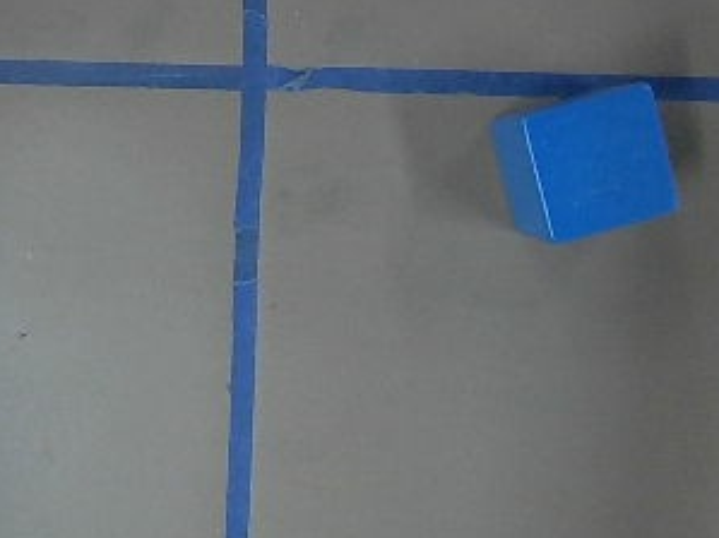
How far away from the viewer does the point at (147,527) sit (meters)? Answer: 0.471 m
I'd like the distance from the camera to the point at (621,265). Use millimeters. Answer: 482 mm
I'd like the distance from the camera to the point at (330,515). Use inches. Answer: 18.9 in
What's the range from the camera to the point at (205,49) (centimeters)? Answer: 45.1 cm
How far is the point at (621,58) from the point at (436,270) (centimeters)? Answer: 11.4 cm
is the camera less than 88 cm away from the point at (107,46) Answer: yes
